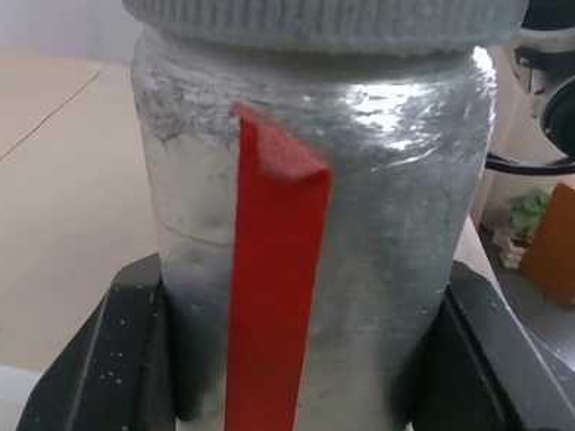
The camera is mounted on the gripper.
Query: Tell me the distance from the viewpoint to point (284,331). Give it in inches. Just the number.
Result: 2.6
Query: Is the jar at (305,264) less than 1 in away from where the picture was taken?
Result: Nope
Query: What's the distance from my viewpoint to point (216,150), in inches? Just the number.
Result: 2.5
